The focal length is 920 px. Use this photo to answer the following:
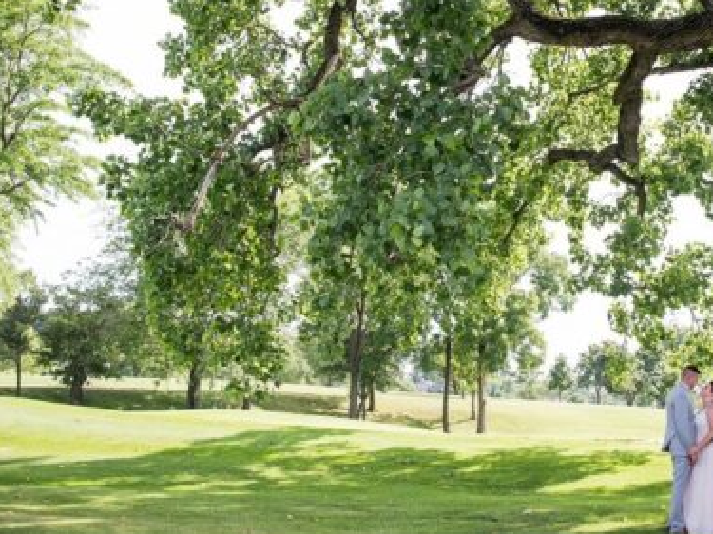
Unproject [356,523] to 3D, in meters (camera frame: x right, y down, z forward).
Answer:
(0.03, 3.73, 13.85)

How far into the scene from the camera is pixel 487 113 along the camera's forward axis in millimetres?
9090

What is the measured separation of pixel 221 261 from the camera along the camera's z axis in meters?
14.7

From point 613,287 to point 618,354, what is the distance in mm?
3145

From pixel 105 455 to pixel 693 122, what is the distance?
19.2 metres

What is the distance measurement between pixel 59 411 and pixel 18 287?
29.2 feet

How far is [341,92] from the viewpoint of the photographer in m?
9.30

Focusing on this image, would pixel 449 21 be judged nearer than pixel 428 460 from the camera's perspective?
Yes

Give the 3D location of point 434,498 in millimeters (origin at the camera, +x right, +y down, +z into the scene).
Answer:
(1571, 4560, 18506)

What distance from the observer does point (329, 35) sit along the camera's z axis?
14.7 meters

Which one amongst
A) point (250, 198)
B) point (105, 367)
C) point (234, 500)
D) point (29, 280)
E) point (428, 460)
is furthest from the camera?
point (105, 367)

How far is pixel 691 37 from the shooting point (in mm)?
14232

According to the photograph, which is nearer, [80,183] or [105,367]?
[80,183]

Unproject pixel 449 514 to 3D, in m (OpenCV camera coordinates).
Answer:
(1.57, 4.09, 15.56)

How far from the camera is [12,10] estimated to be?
129ft

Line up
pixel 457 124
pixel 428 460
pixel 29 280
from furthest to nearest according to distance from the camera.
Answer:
pixel 29 280 → pixel 428 460 → pixel 457 124

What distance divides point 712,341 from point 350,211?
14.9 metres

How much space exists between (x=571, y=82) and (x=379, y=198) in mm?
13290

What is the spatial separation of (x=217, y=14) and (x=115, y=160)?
11.4 ft

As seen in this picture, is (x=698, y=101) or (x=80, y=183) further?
(x=80, y=183)

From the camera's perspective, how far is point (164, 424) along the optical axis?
1329 inches

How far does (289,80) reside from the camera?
17.9 meters

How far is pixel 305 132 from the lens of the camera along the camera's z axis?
975 cm
